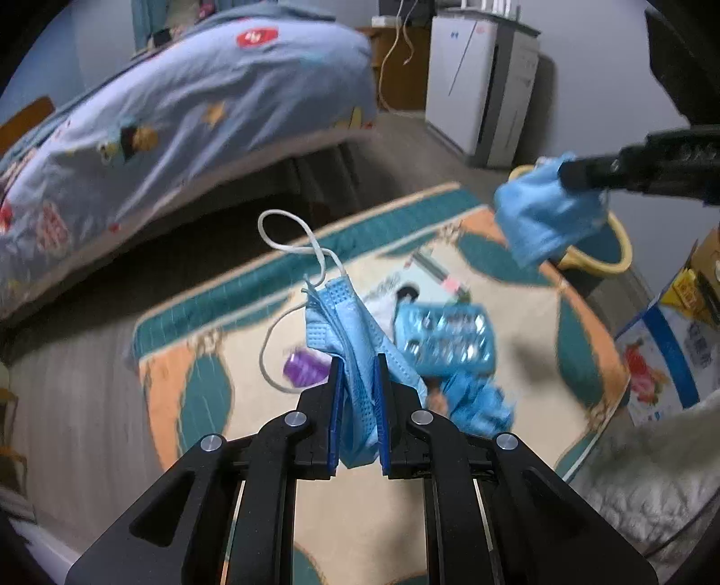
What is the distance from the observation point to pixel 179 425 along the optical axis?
209mm

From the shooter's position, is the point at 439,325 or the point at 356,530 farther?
the point at 439,325

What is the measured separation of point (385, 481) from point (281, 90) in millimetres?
516

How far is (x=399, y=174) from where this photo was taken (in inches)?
32.85

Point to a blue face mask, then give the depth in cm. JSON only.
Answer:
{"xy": [344, 315], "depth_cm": 12.3}

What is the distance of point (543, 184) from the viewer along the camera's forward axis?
133 mm

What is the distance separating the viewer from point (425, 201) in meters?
0.376

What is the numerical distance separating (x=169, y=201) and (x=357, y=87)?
38.8 cm

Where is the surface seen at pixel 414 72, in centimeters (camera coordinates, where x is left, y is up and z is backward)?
(-26.7, 111.4, -101.6)

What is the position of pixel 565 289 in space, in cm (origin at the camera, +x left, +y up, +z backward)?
(-26.4, 1.1, -28.7)

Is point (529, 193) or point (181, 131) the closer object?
point (529, 193)

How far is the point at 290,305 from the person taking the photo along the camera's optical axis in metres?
0.288

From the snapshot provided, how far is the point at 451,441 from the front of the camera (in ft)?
0.220

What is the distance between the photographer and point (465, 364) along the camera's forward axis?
8.86 inches

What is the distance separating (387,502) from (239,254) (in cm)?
63.3

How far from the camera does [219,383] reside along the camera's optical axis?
0.781 feet

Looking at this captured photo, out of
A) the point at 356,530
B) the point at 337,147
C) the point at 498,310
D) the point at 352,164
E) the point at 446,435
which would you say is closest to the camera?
the point at 446,435

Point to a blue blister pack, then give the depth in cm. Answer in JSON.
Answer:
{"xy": [446, 340], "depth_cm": 23.5}

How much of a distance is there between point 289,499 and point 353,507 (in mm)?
176
